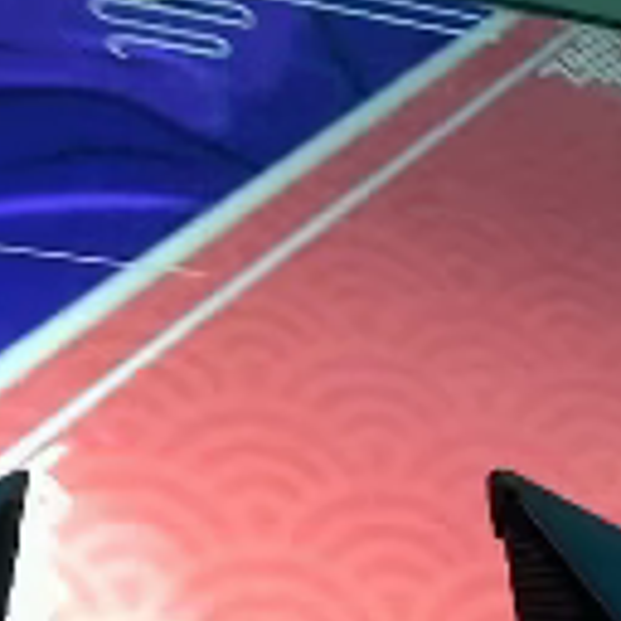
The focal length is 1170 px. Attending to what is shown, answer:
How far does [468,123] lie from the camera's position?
2.177ft

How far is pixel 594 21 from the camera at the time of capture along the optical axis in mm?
731

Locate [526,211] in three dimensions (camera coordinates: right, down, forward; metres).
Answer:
(0.116, -0.054, 0.636)

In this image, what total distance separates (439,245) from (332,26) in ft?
0.53

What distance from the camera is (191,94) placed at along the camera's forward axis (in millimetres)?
634

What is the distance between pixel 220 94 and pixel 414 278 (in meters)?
0.15

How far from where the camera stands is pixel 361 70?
0.67m

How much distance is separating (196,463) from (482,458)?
5.26 inches

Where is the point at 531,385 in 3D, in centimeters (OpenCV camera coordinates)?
(10.7, 3.7, 57.4)

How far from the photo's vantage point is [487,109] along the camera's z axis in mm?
673

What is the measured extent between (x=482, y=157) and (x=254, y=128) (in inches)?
5.04

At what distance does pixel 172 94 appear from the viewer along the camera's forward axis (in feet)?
2.07

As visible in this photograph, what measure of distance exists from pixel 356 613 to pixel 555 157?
0.979 feet

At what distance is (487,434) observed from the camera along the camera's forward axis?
55.3 centimetres

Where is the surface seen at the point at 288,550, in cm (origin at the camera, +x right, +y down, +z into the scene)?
(-0.9, 10.3, 49.9)

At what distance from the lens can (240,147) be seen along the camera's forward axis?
24.41 inches

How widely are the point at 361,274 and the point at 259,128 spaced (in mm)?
104

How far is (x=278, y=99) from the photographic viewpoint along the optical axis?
645mm
